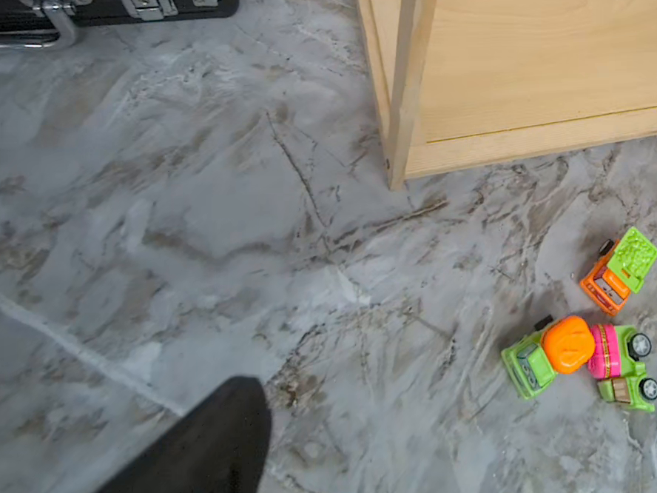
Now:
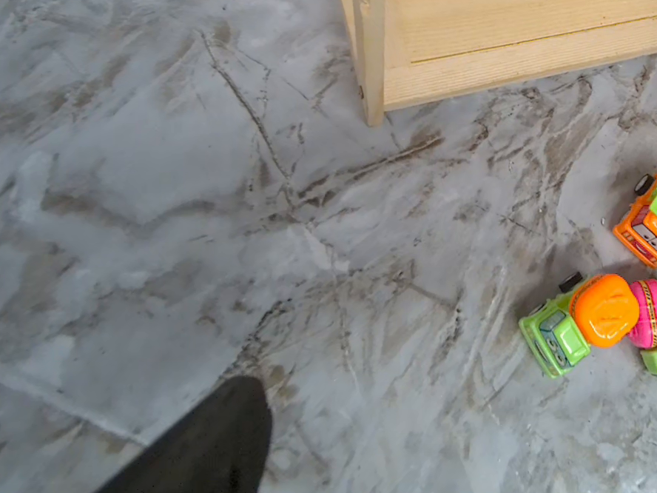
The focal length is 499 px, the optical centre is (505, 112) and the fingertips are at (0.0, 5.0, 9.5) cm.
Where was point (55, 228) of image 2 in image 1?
[152, 258]
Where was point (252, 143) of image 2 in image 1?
[300, 200]
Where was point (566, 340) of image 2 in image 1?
[536, 366]
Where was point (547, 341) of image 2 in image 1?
[522, 367]
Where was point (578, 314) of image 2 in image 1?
[546, 345]
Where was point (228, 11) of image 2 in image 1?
[287, 95]
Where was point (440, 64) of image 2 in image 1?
[450, 144]
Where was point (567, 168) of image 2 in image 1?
[545, 231]
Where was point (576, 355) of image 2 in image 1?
[544, 379]
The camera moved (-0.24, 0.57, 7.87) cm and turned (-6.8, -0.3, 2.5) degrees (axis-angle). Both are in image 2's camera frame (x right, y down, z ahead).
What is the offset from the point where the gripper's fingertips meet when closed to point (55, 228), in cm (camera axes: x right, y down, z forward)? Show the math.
Same point in image 1: (152, 258)
Lens distortion: small
Corrected for the turn = (152, 258) rotated by (6.8, 0.3, -2.5) degrees = (171, 210)
Parallax in x = 171 − 55 = 116 px
Pixels from centre = 171 − 505 = -334 px
Depth = (focal length × move right − pixels from centre × move ahead) ÷ parallax = (499 × (-0.24) − (-334) × 7.87) ÷ 116 = (-119.76 − (-2628.58)) ÷ 116 = 2508.82 ÷ 116 = 21.6 cm
Right of the camera ≈ -19.5 cm
Down from the camera ≈ 4.7 cm
From the fingertips = (right, down, depth) − fingertips = (-19.5, 4.7, 21.6) − (0.0, 5.0, 9.5) = (-19.5, -0.3, 12.1) cm
If I closed now, would that point be between the fingertips? no
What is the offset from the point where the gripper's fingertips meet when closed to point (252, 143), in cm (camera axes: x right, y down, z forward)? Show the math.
Same point in image 1: (300, 200)
Lens distortion: small
Corrected for the turn = (300, 200) rotated by (6.8, 0.3, -2.5) degrees = (309, 148)
Parallax in x = 309 − 252 = 57 px
Pixels from centre = 309 − 505 = -196 px
Depth = (focal length × move right − pixels from centre × move ahead) ÷ parallax = (499 × (-0.24) − (-196) × 7.87) ÷ 57 = (-119.76 − (-1542.52)) ÷ 57 = 1422.76 ÷ 57 = 25.0 cm
Right of the camera = (x − centre x) × depth ÷ focal length = (252 − 505) × 25.0 ÷ 499 = -12.7 cm
Down from the camera = (y − centre y) × depth ÷ focal length = (143 − 112) × 25.0 ÷ 499 = 1.6 cm
From the fingertips = (right, down, depth) − fingertips = (-12.7, 1.6, 25.0) − (0.0, 5.0, 9.5) = (-12.7, -3.4, 15.5) cm
If I closed now, would that point be between the fingertips? no
